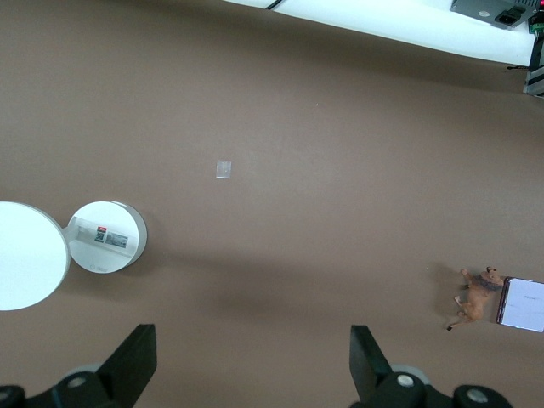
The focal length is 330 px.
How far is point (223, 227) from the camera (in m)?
0.57
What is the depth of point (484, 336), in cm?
58.6
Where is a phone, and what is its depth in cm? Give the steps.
Position in the image: (524, 303)
Endpoints: (519, 328), (528, 280)
Apparent span = √((528 − 519)² + (328 − 280)²) = 49 px
Actual span ≈ 8.6 cm
Depth = focal length × actual span / apparent span = 330 × 8.6 / 49 = 57.9 cm
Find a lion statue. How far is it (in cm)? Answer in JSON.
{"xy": [478, 297], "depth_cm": 53.5}
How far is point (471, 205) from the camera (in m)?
0.58
